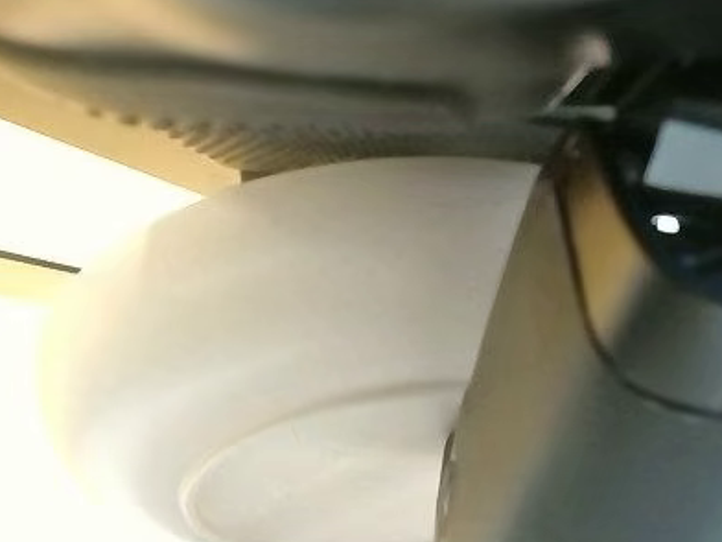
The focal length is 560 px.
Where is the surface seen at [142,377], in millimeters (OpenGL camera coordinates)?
(-35, -17, -94)

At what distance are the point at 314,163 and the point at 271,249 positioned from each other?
0.53 inches

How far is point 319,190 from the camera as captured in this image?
0.08 meters

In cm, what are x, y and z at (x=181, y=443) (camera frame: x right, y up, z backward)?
(-3.1, -3.0, -10.1)

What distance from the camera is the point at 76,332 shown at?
0.10 meters

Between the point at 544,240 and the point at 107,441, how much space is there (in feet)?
0.27

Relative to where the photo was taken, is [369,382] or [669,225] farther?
[369,382]

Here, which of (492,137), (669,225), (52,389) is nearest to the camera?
(669,225)

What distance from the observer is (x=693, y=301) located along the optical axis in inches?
1.63

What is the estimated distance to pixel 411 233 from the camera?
0.08 meters

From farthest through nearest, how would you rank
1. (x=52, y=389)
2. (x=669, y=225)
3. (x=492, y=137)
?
1. (x=52, y=389)
2. (x=492, y=137)
3. (x=669, y=225)

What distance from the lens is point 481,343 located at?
0.08 m

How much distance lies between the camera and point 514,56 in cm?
5.4

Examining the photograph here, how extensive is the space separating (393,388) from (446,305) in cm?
1.8

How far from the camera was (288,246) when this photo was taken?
8.0 cm

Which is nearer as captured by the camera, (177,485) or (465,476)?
(465,476)

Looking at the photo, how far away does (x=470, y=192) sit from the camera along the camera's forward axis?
0.08 meters

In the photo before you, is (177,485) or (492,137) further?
(177,485)

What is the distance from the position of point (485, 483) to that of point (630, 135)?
0.04 m

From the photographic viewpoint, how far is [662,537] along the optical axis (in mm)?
50

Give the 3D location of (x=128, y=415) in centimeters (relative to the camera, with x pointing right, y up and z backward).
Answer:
(-3.8, -2.4, -9.7)

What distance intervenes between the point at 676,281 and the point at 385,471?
0.09m
